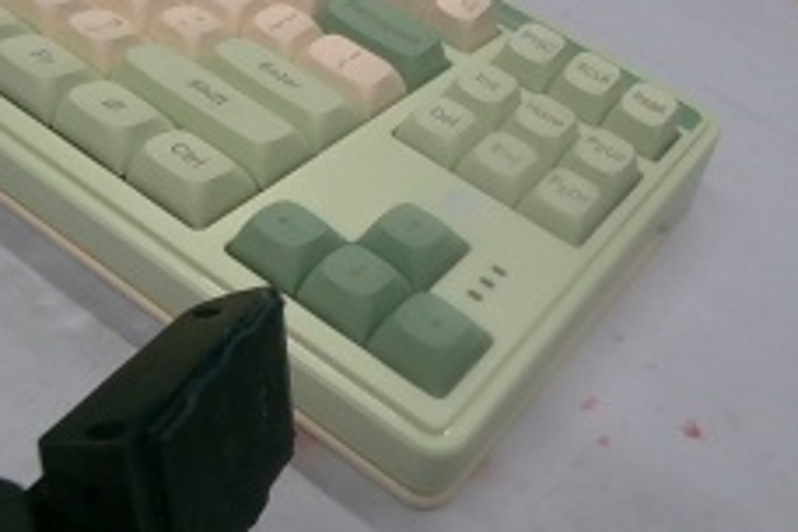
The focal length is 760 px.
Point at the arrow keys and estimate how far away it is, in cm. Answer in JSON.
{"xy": [372, 281], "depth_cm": 15.5}
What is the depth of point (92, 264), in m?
0.170
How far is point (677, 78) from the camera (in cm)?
31.6
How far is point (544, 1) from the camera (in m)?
0.330
